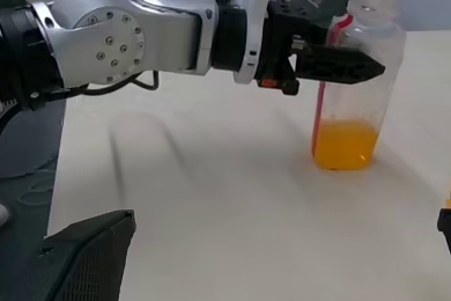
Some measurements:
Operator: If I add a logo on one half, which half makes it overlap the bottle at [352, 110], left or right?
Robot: Right.
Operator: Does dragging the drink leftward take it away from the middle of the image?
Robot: No.
